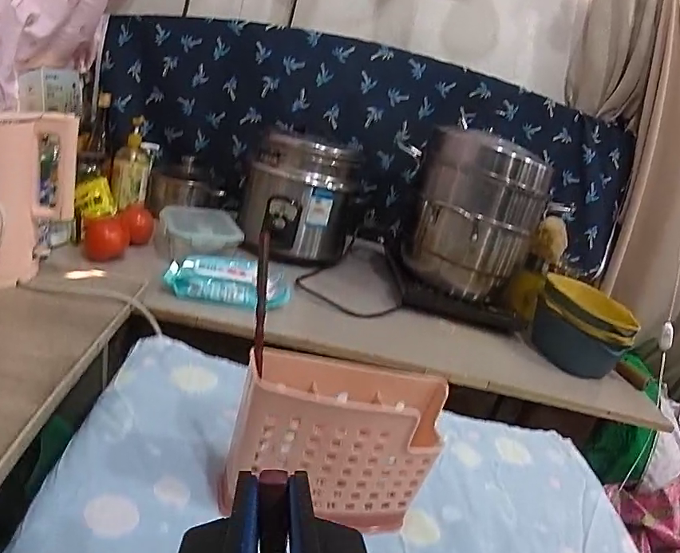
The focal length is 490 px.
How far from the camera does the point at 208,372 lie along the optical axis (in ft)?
1.961

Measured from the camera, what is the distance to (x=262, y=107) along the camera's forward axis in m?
1.184

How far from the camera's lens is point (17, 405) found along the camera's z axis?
1.233 feet

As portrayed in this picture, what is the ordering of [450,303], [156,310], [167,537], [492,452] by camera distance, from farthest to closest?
1. [450,303]
2. [156,310]
3. [492,452]
4. [167,537]

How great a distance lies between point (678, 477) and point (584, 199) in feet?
2.411

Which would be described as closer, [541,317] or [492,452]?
[492,452]

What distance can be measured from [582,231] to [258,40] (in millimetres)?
950

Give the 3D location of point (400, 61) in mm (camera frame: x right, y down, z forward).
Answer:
(162, -542, 1145)

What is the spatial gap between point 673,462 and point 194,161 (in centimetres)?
136.3

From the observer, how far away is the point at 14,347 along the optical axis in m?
0.457

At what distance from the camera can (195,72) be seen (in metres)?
1.143

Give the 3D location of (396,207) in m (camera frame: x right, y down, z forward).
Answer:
(0.152, -0.185, 1.306)

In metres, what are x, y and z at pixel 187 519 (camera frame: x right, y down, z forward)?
(-0.128, 0.207, 0.368)

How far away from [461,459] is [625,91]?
116.6 centimetres

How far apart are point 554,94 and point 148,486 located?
1.434 meters

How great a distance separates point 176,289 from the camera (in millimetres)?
743

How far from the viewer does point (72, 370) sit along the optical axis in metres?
0.455

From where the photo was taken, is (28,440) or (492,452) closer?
(28,440)

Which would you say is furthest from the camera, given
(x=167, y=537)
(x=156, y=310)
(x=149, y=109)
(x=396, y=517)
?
(x=149, y=109)

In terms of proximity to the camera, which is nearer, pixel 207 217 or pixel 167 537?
pixel 167 537

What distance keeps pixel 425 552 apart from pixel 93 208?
2.897 feet

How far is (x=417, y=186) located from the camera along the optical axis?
989 mm

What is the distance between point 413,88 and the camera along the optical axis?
3.838ft
